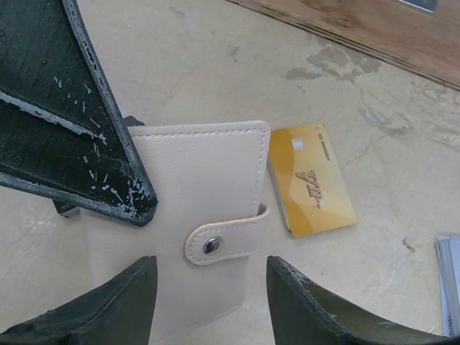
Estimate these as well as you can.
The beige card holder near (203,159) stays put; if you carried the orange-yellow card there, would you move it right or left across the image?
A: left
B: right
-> A
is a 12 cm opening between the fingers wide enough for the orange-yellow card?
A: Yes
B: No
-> A
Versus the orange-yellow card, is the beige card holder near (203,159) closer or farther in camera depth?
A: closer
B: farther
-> A
